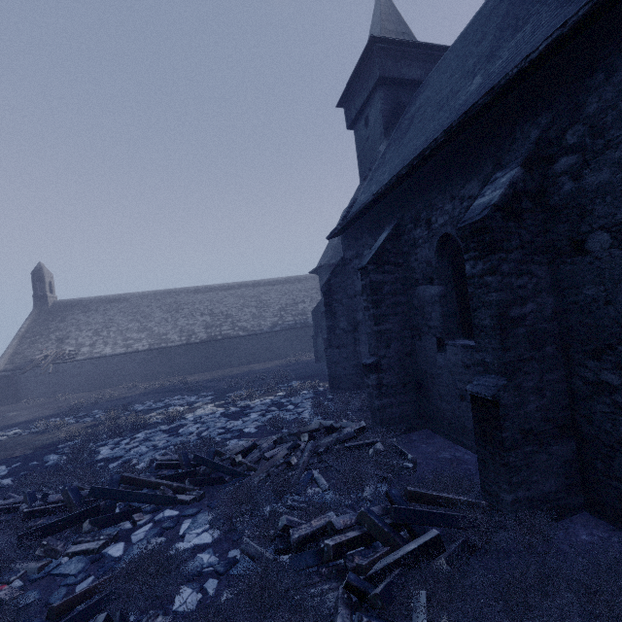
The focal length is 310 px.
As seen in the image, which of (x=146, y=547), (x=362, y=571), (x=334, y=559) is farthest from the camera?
(x=146, y=547)

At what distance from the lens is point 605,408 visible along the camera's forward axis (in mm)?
4617

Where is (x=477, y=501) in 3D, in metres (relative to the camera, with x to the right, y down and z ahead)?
(2.80, 3.19, 5.22)

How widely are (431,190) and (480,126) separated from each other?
178 cm

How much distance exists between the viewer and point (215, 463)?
26.0 ft

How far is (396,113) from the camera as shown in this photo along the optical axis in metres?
14.4

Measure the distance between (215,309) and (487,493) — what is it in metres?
31.4

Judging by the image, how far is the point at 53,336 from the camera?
1139 inches

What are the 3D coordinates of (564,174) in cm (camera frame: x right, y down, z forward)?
(389, -210, 477)

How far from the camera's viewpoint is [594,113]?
14.1 ft

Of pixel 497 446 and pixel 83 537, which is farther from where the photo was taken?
pixel 83 537

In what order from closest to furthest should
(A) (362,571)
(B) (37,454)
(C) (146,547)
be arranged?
(A) (362,571) < (C) (146,547) < (B) (37,454)

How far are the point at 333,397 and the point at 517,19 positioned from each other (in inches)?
471

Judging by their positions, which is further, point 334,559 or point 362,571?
point 334,559

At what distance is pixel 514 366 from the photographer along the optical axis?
4906mm

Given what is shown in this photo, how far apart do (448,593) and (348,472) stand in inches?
122

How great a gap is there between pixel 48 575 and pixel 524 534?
7.86 meters

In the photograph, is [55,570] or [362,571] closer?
[362,571]

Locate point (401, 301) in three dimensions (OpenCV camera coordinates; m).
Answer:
(2.71, -0.28, 9.27)

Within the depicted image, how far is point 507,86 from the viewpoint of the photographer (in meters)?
5.14

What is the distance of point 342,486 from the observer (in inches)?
248

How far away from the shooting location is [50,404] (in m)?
22.9

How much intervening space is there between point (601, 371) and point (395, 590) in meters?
4.20
